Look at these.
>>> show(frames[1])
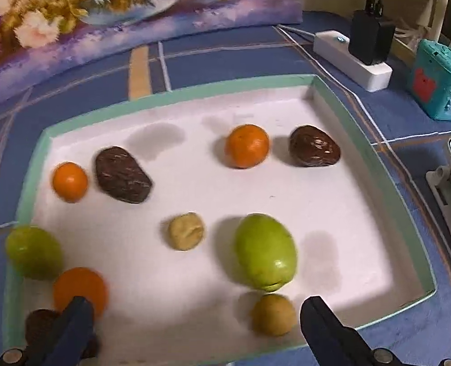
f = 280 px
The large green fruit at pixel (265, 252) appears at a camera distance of 0.150m.
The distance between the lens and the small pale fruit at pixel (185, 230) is 0.173m.
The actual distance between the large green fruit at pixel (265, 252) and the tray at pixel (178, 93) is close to 0.179m.
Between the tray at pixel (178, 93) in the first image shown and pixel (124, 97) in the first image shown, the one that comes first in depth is the tray at pixel (178, 93) in the first image shown.
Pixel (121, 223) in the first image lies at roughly 0.201m from the camera.
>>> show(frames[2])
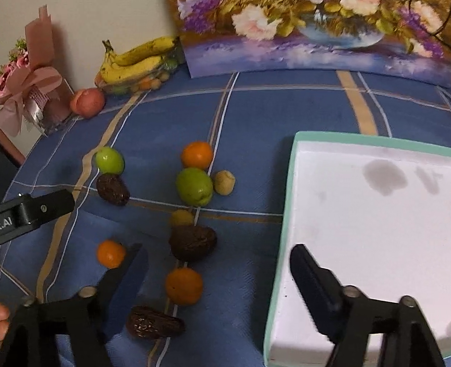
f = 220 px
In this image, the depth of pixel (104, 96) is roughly 0.468m.
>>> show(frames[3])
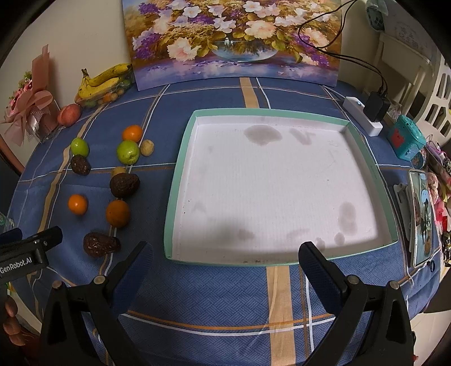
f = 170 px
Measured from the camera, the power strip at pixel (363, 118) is 0.268m away.
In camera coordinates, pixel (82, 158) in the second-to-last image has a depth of 0.363m.
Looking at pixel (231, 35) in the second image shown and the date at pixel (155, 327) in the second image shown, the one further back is pixel (231, 35) in the second image shown.
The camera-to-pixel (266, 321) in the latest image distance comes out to 0.137m.
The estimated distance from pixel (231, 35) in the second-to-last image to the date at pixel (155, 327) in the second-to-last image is 0.446m.
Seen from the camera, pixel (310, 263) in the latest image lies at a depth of 0.083m.
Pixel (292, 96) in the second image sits 0.314m from the camera.
